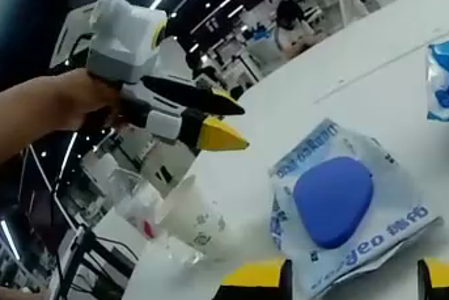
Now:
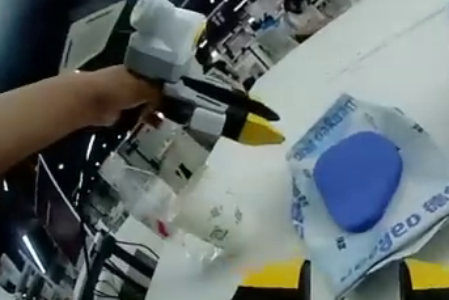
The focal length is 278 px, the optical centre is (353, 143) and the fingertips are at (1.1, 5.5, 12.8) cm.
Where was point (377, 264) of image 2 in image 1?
[343, 276]
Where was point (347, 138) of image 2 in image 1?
[327, 161]
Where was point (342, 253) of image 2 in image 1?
[314, 264]
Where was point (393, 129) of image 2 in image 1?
[369, 156]
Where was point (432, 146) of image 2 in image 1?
[401, 175]
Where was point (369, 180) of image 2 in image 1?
[343, 201]
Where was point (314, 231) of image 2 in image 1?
[291, 243]
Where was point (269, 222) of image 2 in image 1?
[250, 232]
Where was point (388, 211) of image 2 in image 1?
[357, 231]
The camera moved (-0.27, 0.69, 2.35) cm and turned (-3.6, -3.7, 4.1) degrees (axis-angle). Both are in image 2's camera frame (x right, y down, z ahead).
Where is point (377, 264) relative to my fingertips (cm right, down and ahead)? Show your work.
Same point in image 1: (343, 276)
Lens distortion: too large to triangulate
Depth by eye: about 13.2 cm
Right of the camera: about 1.2 cm
Down from the camera: about 6.2 cm
Offset = (right, down, depth) - fingertips = (1.2, 6.2, 13.2) - (1.1, 5.5, 12.8) = (0.1, 0.7, 0.4) cm
Would closing now pinch that exact spot? yes
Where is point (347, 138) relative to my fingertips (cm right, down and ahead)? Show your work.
Same point in image 1: (327, 161)
Lens distortion: small
Corrected for the turn = (327, 161) rotated by (3.6, 3.7, -4.1) degrees = (346, 145)
Disparity in y = 145 - 138 = 7 px, too small to triangulate
Depth by eye: about 26.1 cm
Right of the camera = (x - centre x) * depth / focal length = (347 - 353) * 26.1 / 278 = -0.6 cm
Down from the camera = (y - centre y) * depth / focal length = (138 - 143) * 26.1 / 278 = -0.5 cm
Offset = (right, down, depth) - fingertips = (-0.6, -0.5, 26.1) - (1.1, 5.5, 12.8) = (-1.7, -6.0, 13.3) cm
Would closing now pinch that exact spot? no
